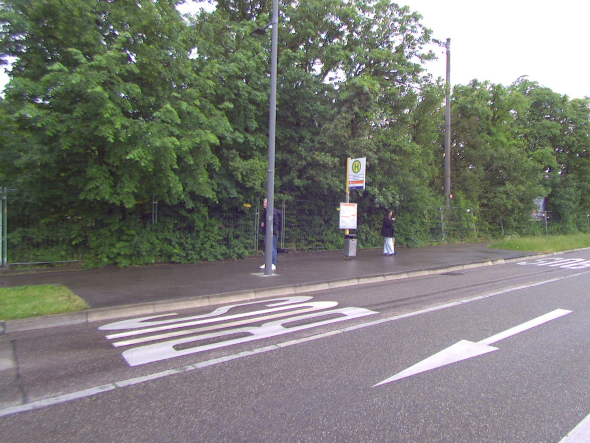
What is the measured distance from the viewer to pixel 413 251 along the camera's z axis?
16.2 m

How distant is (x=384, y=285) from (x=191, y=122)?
6874 millimetres

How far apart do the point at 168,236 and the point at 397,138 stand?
1102 centimetres

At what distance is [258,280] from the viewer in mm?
9184

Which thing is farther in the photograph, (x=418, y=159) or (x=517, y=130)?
(x=517, y=130)

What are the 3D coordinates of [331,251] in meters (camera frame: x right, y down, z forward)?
(1.49, 1.15, 16.14)

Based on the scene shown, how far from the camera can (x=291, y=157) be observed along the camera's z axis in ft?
51.1

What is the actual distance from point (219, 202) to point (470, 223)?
16.1 metres

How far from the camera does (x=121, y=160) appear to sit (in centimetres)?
1027

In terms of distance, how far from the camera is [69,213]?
13.5 metres

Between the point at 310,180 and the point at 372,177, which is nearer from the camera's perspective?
the point at 310,180

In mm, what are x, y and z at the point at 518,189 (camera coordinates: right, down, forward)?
(14221, -1922, 24542)

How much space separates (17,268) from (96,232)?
1.87 meters

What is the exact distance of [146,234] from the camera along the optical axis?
11963 mm

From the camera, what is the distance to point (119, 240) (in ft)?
37.4

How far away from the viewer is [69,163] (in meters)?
10.2

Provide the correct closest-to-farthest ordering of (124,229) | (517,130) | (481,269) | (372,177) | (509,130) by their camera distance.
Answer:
(124,229)
(481,269)
(372,177)
(509,130)
(517,130)

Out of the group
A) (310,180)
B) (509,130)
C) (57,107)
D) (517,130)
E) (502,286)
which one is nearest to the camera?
(502,286)

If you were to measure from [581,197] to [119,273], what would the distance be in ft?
125

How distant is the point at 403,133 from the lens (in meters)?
18.2

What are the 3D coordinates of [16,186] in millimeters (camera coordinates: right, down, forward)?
(-7080, -853, 10854)

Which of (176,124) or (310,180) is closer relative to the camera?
(176,124)

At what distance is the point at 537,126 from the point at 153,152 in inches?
1302
